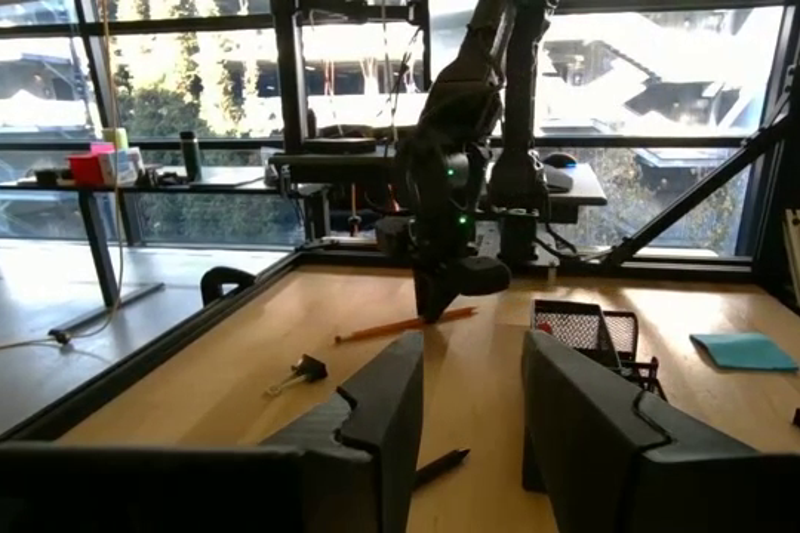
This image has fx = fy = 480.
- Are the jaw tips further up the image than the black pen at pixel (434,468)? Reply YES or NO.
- YES
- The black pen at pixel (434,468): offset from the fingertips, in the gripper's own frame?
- 0.6 cm to the left, 19.1 cm down, 17.3 cm forward
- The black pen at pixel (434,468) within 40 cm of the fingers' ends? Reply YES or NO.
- YES
